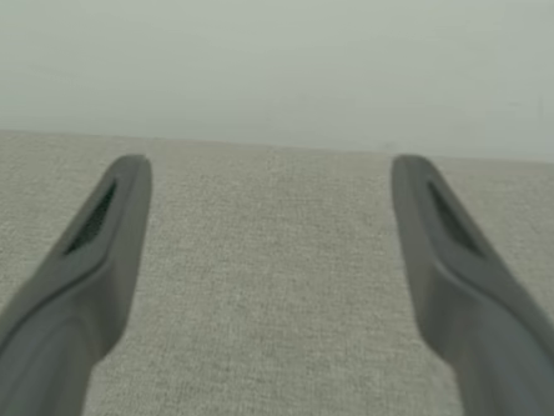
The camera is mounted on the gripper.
- By what amount is point column 327, row 326 deeper than point column 492, row 376? Answer in inches. Round it.
= 9
- Estimate the camera's range to point column 271, row 342. Answer in inches. Round it.
= 12
- If I'm looking through this camera, how far away is point column 535, row 101? Answer in inches. Round it.
= 24
- Quick one: depth of point column 439, row 327? Answer in inches. Round it.
= 3
- Point column 458, row 349 is how far from the camera? Answer in inches. Round it.
= 3
